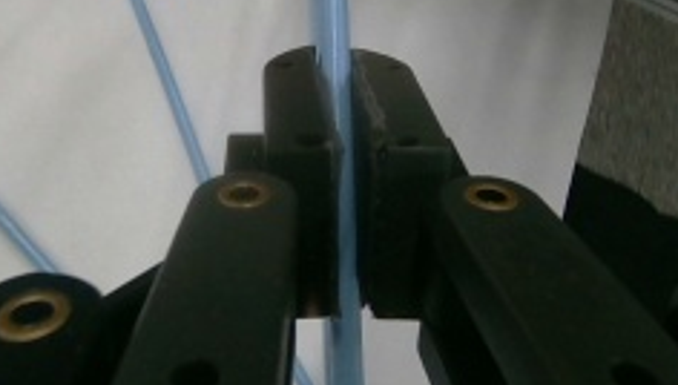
Tell me the distance between the camera and point (x=162, y=90). Give it in mm. Just the number.
=> 236
Distance of point (x=489, y=147) from the lens in mm? Just the number.
=> 264
From the camera's viewpoint, is point (x=211, y=228) closer in than point (x=507, y=147)?
=> Yes.
In this image, which is closer: point (x=486, y=268) or point (x=650, y=27)?
=> point (x=486, y=268)
In this picture, how far from the camera is point (x=418, y=165) in mm? Just the number.
=> 86
How far is point (x=489, y=147) to point (x=507, y=147) in mm? Just the number.
=> 8
